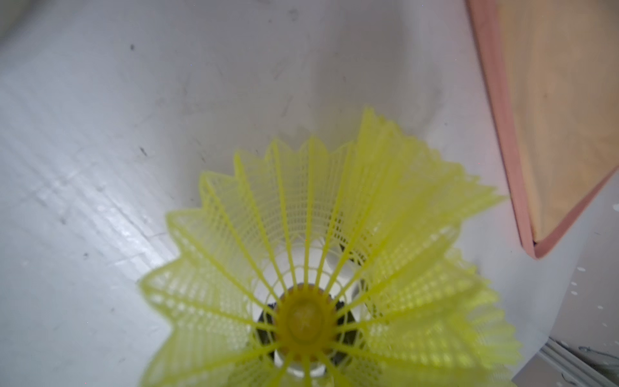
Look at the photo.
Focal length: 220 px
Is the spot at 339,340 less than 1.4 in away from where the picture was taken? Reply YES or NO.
NO
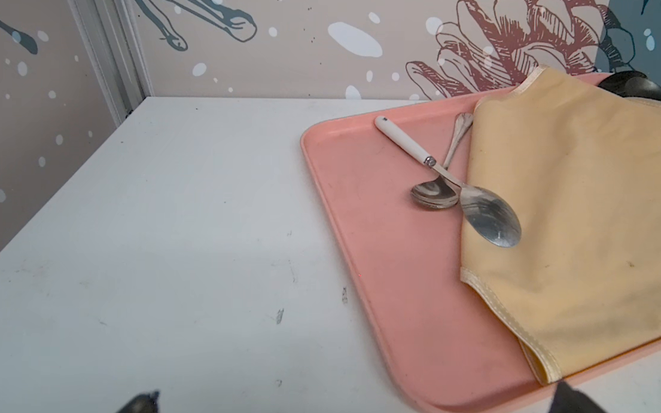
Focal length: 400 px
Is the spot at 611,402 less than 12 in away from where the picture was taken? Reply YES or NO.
YES
